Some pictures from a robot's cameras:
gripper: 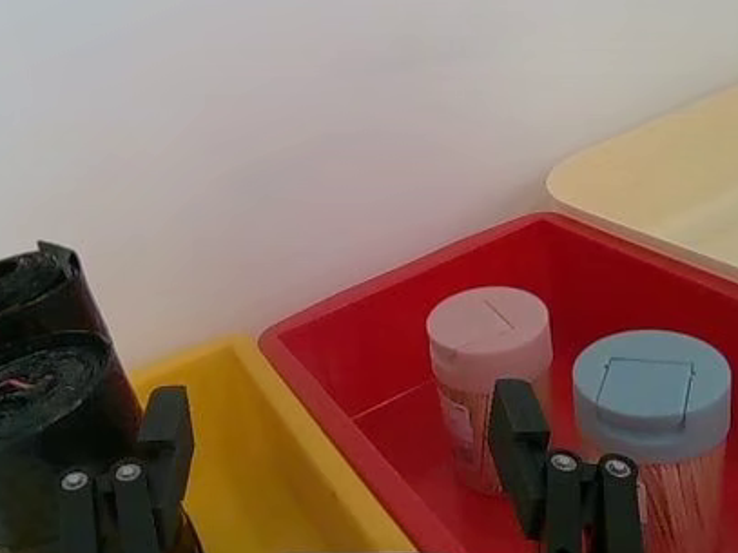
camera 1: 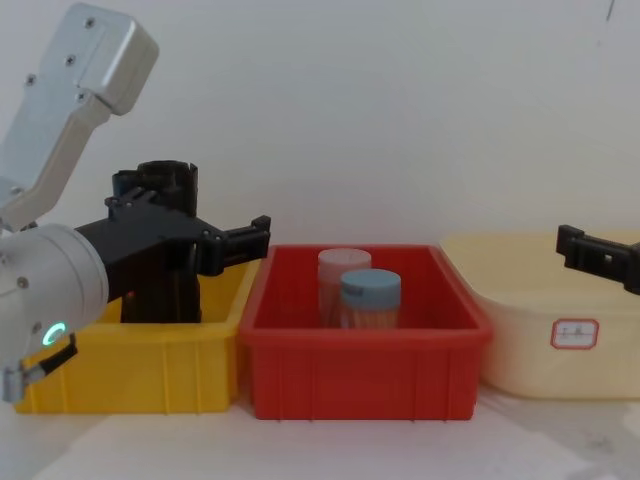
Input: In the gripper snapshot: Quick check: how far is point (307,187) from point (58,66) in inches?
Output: 5 inches
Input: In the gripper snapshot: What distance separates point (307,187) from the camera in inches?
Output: 15 inches
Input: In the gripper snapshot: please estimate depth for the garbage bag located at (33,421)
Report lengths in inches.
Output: 6 inches
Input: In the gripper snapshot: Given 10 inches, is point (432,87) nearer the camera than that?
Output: no
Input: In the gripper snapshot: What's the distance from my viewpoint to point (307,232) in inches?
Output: 15 inches
